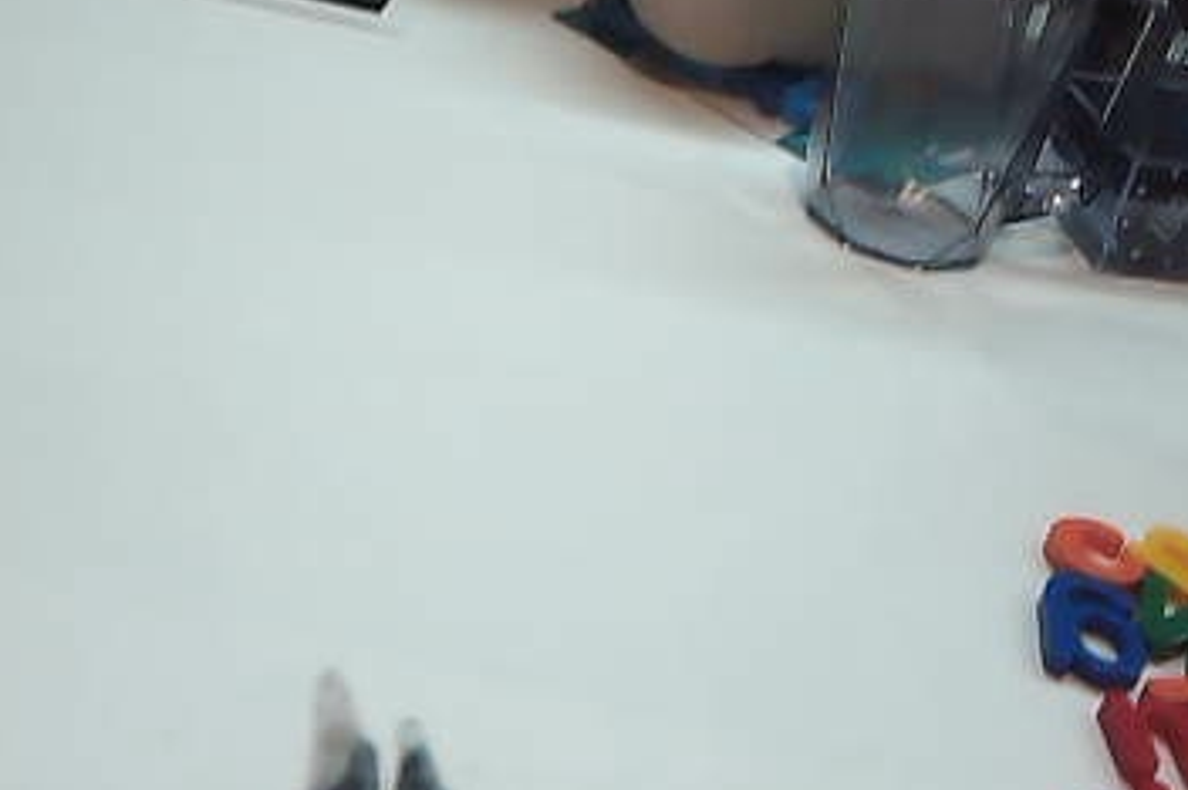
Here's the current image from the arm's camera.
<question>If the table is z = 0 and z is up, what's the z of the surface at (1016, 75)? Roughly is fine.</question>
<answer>7 centimetres</answer>
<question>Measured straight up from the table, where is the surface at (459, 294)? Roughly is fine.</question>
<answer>0 centimetres</answer>
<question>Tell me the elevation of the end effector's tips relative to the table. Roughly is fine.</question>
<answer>16 centimetres</answer>
